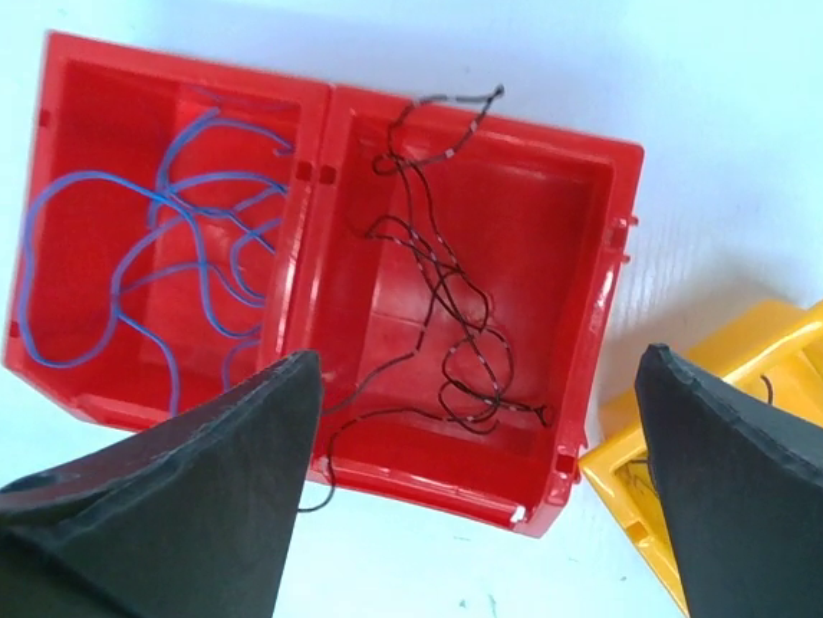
Q1. gripper to the yellow bin at column 789, row 349: go left or go right? Reply in plain English.
A1. Going by the photo, right.

Q2. Estimate how much forward motion is left before the fingertips draw even with the yellow bin at column 789, row 349. Reply in plain English.
A2. The yellow bin at column 789, row 349: 41 mm.

